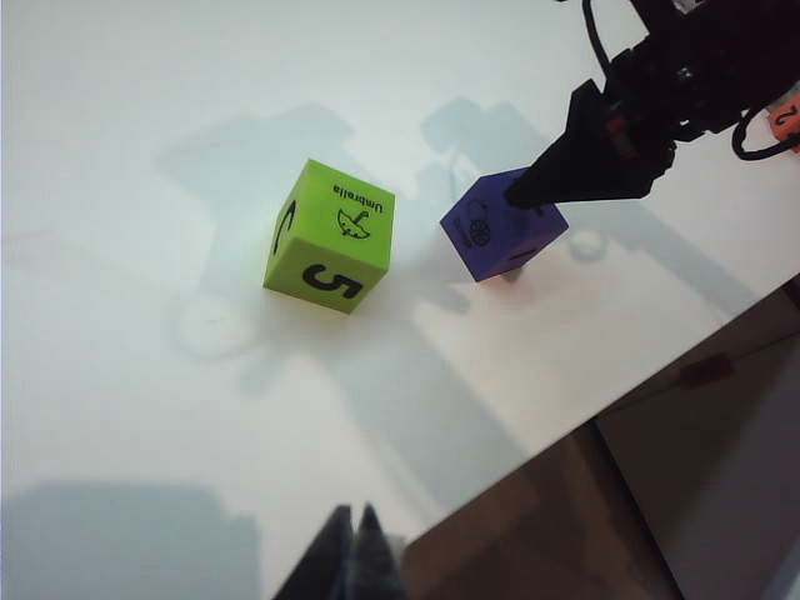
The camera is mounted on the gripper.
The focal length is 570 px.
How far would my fingertips travel in a straight line to get to the green block @ (331, 238)? Reply in plain English.
Answer: The gap from the gripper tips to the green block @ (331, 238) is around 186 mm.
How far would my fingertips travel in a straight line to get to the purple block @ (495, 236)? Reply in plain English.
Answer: The gap from the gripper tips to the purple block @ (495, 236) is around 277 mm.
